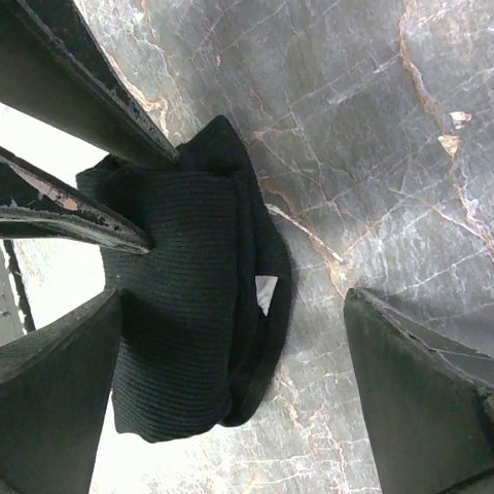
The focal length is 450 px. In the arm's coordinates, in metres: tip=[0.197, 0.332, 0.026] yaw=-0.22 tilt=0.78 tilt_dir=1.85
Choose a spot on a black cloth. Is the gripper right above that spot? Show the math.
Black cloth: pixel (203, 342)
Spot straight below the gripper: (233, 298)
Offset right in the picture ≈ -0.002 m
Offset up in the picture ≈ -0.009 m
Picture right, in the arm's axes = (cos(yaw), sin(yaw)) = (cos(-0.22), sin(-0.22)) = (0.976, -0.218)
Picture up, in the arm's axes = (-sin(yaw), cos(yaw)) = (0.218, 0.976)
Move = offset right × picture right + offset up × picture up = -0.002 × (0.976, -0.218) + (-0.009) × (0.218, 0.976) = (-0.004, -0.008) m
Goal = tip + move = (0.197, 0.332) + (-0.004, -0.008) = (0.193, 0.324) m
Distance to move = √((-0.004)² + (-0.008)²) = 0.009 m
Lined up (within 0.02 m)? 0.009 < 0.02, so yes
